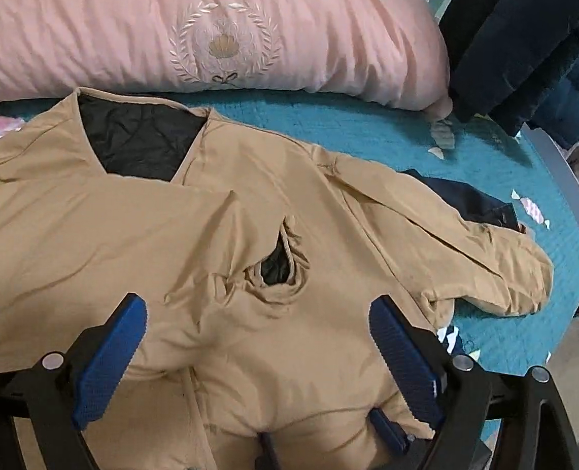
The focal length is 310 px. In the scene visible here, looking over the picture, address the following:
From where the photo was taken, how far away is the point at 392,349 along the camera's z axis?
9.9 cm

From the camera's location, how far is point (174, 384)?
0.192 meters

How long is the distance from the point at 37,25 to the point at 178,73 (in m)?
0.185

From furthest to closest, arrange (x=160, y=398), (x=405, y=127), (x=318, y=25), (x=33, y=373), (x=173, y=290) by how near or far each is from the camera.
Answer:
(x=405, y=127) > (x=318, y=25) > (x=173, y=290) > (x=160, y=398) > (x=33, y=373)

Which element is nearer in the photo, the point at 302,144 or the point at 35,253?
the point at 35,253

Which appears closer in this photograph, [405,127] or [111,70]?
[111,70]

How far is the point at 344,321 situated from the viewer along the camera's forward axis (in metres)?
0.251

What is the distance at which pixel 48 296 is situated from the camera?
176mm

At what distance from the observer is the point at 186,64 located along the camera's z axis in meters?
0.309

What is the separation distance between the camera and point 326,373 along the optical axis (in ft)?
0.739

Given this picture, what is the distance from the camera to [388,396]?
0.242 metres

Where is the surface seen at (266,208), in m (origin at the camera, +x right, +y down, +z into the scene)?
(-0.021, -0.024, 0.288)

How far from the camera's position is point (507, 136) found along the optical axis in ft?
2.423

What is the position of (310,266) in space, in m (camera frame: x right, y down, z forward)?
(0.018, 0.027, 0.273)

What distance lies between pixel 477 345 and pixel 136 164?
1.517 ft

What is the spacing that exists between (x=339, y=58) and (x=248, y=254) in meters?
0.288

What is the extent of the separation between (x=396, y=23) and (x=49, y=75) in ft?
1.514

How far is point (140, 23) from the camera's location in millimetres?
251

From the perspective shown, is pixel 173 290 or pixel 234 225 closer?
pixel 173 290

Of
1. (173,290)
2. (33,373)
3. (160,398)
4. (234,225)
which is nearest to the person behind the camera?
(33,373)

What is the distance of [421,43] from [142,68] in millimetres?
406

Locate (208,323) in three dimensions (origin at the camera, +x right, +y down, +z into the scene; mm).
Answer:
(-59, 67, 222)

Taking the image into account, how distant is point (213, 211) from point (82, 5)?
0.893 feet
